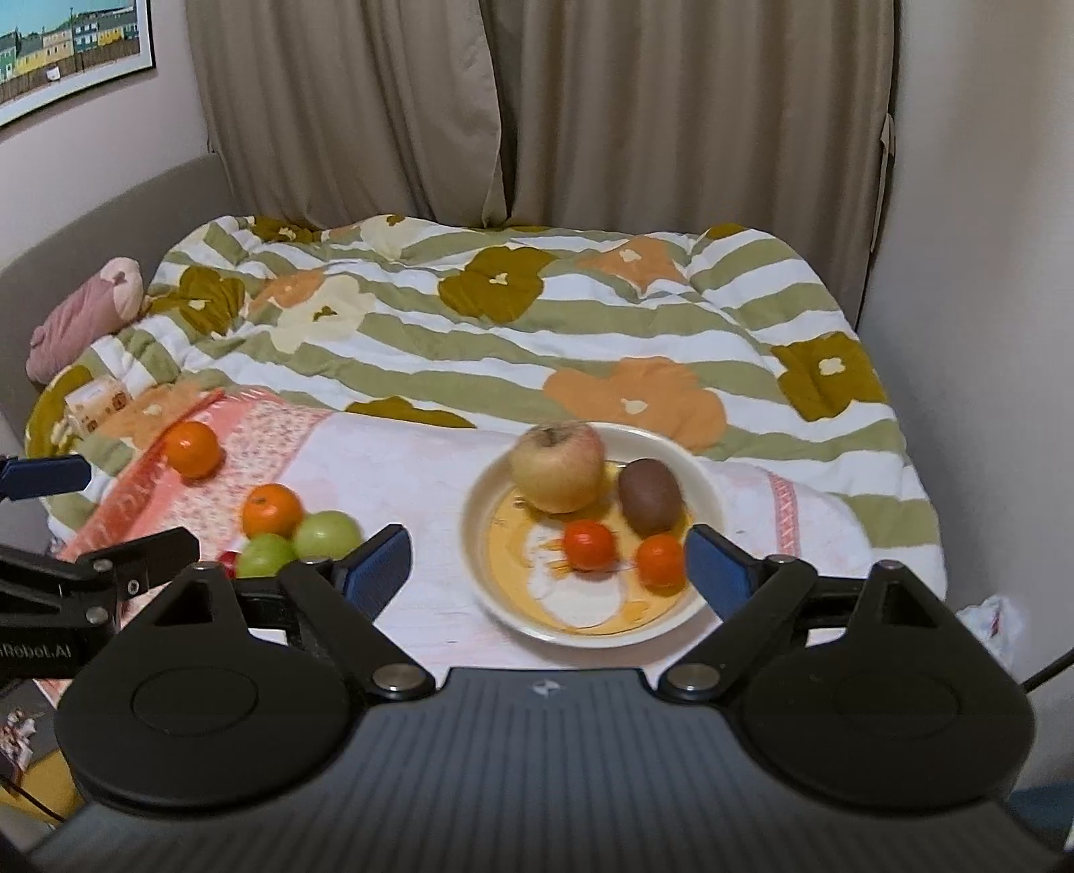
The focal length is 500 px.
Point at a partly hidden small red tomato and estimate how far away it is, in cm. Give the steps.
Location: (591, 550)
Endpoints: (563, 545), (616, 545)
Span in pixels = 616 - 563 = 53 px
Actual span: about 3.6 cm
Distance = focal length * actual span / span in pixels = 500 * 3.6 / 53 = 34.0 cm
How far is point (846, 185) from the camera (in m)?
1.087
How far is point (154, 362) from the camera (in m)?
0.894
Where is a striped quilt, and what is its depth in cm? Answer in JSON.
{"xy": [713, 340], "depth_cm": 83.4}
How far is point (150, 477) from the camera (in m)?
0.415
